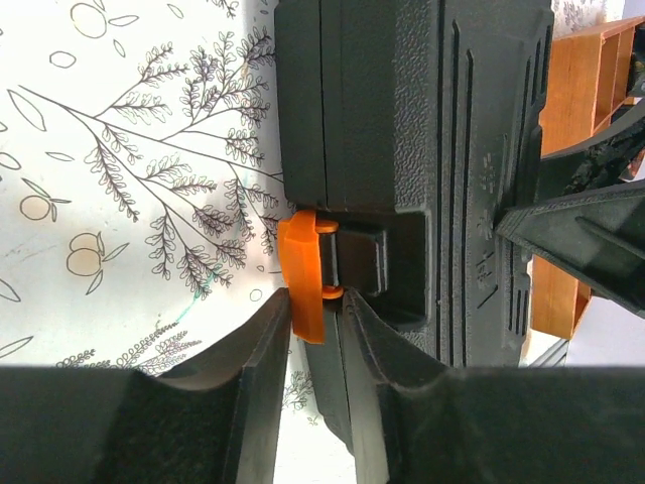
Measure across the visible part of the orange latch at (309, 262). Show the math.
Actual span ≈ 5.1 cm
Edge pixels: (306, 210), (316, 343)
Apparent span = √((316 - 306)² + (343 - 210)²) = 133 px
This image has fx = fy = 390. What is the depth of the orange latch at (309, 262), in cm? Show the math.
Depth = focal length · actual span / apparent span = 390 · 5.1 / 133 = 15.0 cm
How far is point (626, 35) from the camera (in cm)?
44.9
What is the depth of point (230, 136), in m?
0.148
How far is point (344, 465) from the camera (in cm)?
24.2
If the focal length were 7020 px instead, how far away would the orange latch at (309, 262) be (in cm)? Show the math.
Depth = focal length · actual span / apparent span = 7020 · 5.1 / 133 = 269.2 cm
